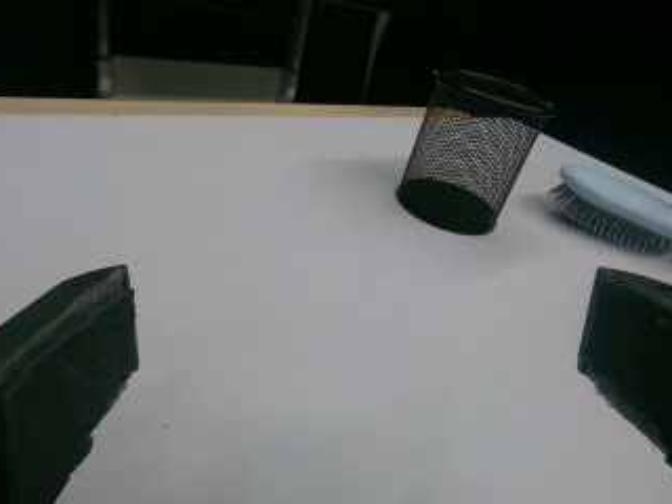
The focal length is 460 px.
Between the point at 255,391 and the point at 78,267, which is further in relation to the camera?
the point at 78,267

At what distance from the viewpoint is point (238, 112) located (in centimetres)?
49.6

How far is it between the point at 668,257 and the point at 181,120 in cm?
45.1

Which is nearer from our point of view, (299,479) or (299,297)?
(299,479)

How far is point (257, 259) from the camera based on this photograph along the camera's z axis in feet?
0.85

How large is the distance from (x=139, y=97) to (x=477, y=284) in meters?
1.63

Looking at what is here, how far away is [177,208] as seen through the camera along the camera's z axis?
282mm

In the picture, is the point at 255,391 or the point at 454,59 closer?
the point at 255,391

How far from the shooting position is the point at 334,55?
2.01 meters

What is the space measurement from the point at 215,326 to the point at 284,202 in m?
0.13

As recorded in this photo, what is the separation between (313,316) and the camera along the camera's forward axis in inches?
9.11

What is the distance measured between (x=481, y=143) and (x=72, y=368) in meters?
0.30

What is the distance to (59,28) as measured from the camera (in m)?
1.15

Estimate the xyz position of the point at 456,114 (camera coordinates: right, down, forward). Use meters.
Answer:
(0.082, -0.094, 0.313)

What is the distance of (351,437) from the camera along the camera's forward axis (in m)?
0.18

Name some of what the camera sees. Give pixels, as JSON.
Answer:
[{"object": "mesh cup", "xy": [473, 150]}]

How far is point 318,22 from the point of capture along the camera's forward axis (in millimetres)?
1859

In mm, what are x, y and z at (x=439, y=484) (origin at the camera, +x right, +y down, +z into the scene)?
(39, 86, 171)
